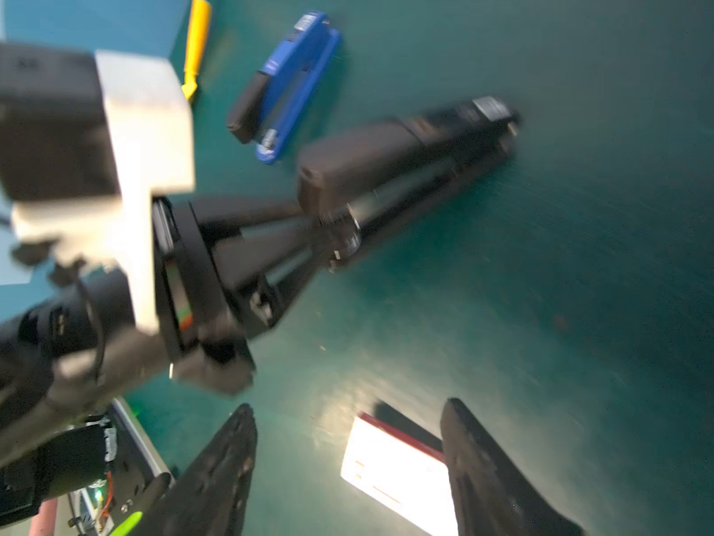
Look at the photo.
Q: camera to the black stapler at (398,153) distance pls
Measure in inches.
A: That's 5.9 in.
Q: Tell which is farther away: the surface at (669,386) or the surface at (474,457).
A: The farther one is the surface at (669,386).
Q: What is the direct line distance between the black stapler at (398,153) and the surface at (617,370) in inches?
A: ~6.3 in
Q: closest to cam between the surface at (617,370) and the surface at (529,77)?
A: Going with the surface at (617,370).
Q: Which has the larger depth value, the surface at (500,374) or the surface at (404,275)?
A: It would be the surface at (404,275).
